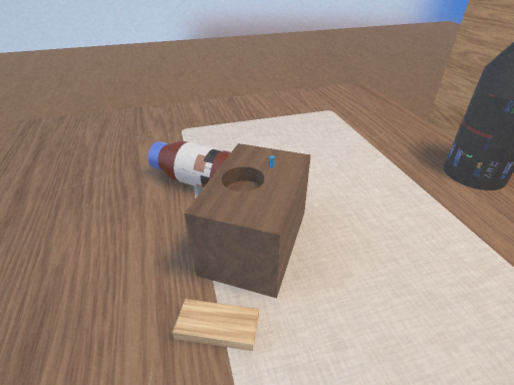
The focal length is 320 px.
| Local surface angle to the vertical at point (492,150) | 0° |
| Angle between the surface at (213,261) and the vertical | 0° |
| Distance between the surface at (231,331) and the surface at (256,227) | 0.07 metres |
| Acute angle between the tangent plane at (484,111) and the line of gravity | 0° |
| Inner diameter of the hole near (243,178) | 0.03 metres |
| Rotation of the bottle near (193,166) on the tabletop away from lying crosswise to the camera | 25° |
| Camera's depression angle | 38° |
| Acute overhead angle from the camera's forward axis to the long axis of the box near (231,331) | 81° |
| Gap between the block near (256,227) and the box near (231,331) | 0.02 metres |
